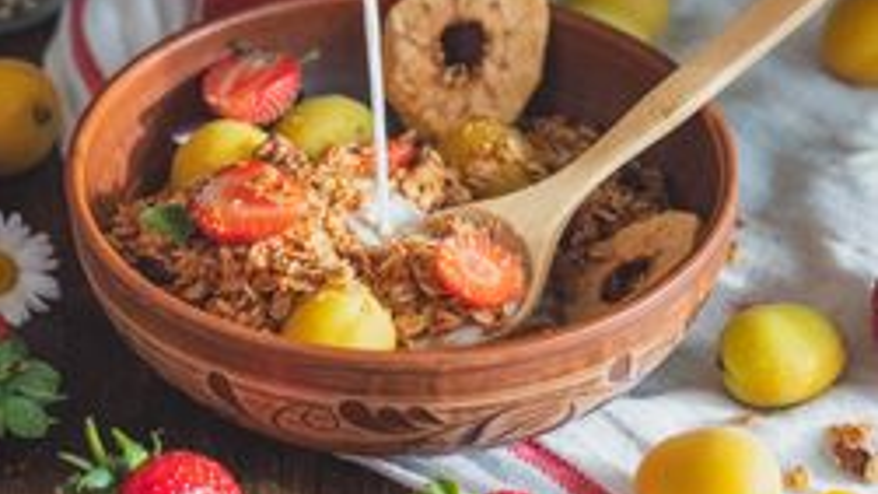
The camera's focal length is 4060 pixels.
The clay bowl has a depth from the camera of 1051 millimeters.
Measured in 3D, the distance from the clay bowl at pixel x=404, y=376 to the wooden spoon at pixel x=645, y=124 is 122 millimeters.
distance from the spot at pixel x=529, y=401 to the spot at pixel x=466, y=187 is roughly 110 millimeters
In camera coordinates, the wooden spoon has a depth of 1131 millimeters.
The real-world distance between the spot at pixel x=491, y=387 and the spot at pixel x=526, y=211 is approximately 80 millimeters.
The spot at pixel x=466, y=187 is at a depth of 1159 millimeters.
